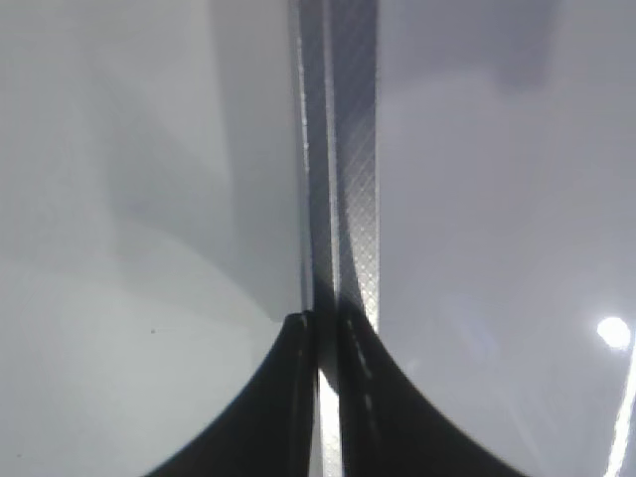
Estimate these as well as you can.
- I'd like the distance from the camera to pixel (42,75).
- 11.1 centimeters
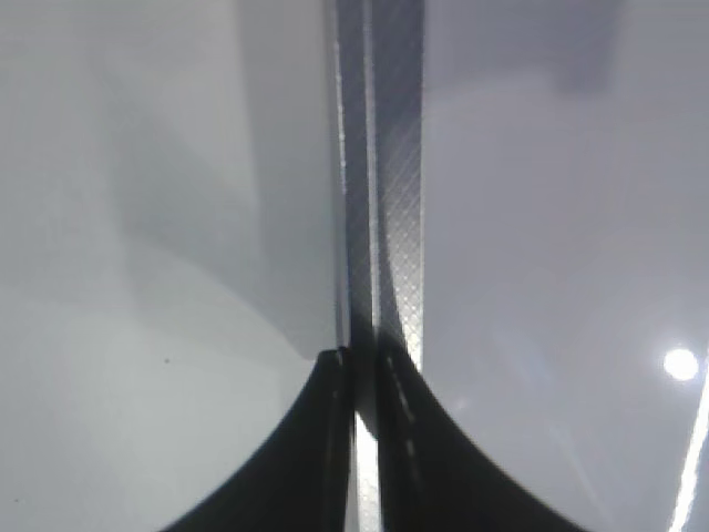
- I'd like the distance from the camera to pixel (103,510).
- 15.3 centimeters
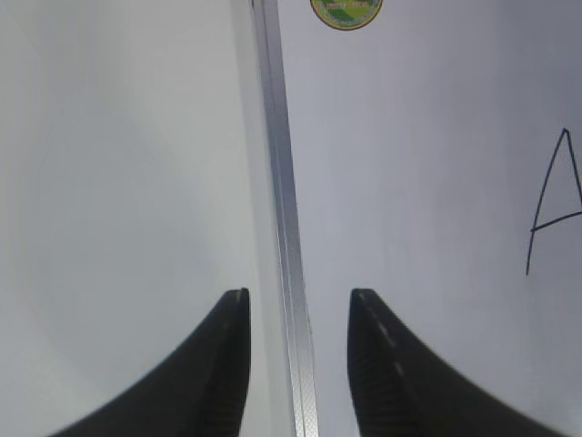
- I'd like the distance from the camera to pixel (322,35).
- 32.6 centimeters
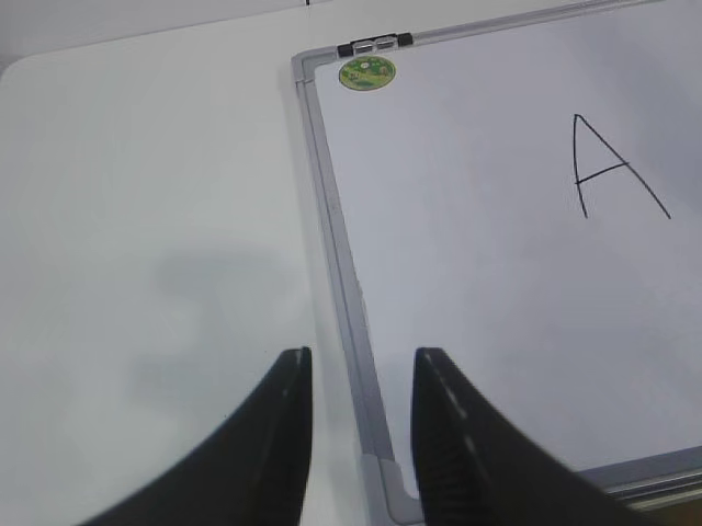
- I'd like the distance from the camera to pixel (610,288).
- 35.7 centimeters
